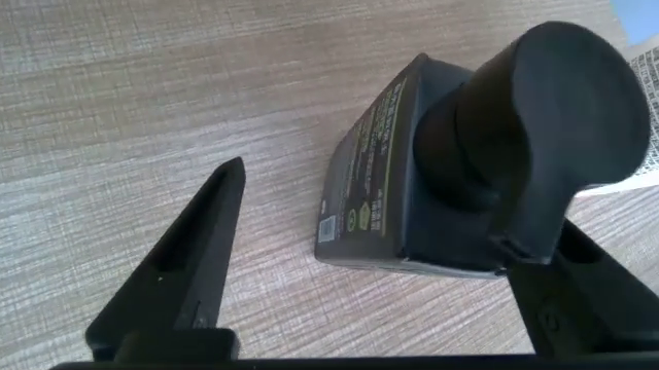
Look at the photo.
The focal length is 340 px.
From the viewpoint of this shot, is the point at (442, 30) under 40 cm away? Yes
the point at (293, 174) further than 26 cm from cam No
distance from camera to the point at (247, 90)? 18.9 cm
What depth would a depth sensor at the camera report for the point at (116, 59)? 17.1 cm
Camera distance of the point at (315, 200)? 18.9 cm
What's the distance to the point at (147, 171) from the camera position? 16.7 cm
What's the camera depth reading for the point at (208, 77)? 18.4 cm
